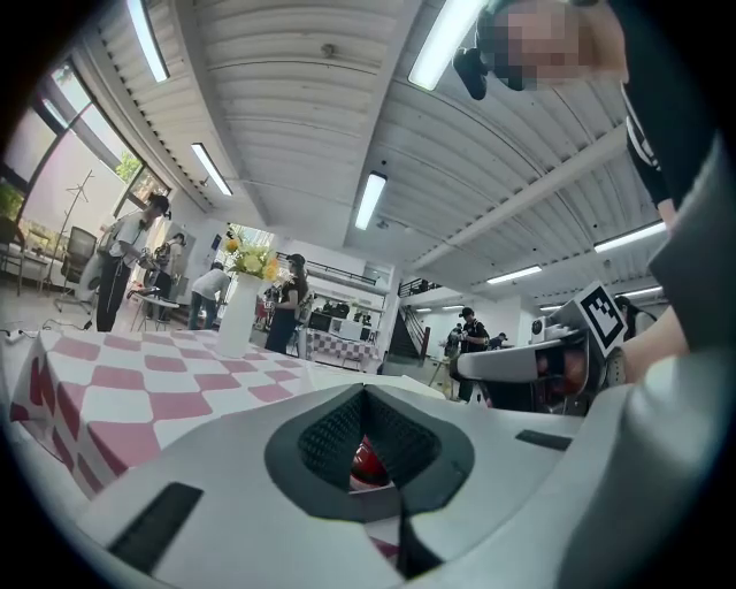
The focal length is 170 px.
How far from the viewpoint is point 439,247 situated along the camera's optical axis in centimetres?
342.5

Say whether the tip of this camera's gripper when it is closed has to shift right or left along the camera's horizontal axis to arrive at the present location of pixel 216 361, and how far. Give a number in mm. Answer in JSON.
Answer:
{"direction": "left", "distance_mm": 381}

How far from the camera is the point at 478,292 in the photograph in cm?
472.1

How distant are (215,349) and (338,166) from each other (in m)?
2.51

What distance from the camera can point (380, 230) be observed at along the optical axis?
344.9 centimetres

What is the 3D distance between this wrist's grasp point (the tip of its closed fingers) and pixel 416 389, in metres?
0.26

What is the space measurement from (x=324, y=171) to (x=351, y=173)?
15.76 inches

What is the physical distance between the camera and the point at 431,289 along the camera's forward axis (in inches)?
198.76

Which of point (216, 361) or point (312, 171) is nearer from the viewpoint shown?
point (216, 361)

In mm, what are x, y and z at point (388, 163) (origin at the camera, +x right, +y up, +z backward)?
(230, 1634, -1870)

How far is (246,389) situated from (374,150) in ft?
7.87

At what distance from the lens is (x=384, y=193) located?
241.2cm

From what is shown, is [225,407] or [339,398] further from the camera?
[225,407]

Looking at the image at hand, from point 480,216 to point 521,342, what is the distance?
412.8cm

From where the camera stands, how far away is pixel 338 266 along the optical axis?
5.03m

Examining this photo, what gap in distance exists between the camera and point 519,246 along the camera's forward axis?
2600 mm

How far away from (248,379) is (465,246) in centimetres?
377.0

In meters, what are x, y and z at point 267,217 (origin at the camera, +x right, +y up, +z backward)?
(-2.373, 1.778, -3.509)

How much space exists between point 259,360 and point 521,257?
167.67 inches

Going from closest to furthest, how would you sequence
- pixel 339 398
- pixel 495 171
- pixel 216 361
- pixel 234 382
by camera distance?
pixel 339 398 < pixel 234 382 < pixel 216 361 < pixel 495 171

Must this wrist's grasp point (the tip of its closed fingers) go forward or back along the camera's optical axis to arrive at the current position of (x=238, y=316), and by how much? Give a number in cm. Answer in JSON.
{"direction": "forward", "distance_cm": 30.2}

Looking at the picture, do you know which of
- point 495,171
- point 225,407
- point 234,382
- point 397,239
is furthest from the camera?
point 397,239

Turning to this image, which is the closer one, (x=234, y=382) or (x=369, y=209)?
(x=234, y=382)

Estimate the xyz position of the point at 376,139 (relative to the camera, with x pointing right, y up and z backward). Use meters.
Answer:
(0.077, 1.734, -1.567)

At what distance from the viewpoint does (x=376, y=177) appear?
1712 millimetres

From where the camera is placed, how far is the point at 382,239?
12.374 ft

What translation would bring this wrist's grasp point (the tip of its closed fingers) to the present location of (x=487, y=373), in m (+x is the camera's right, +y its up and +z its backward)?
(0.090, -0.013, -0.012)
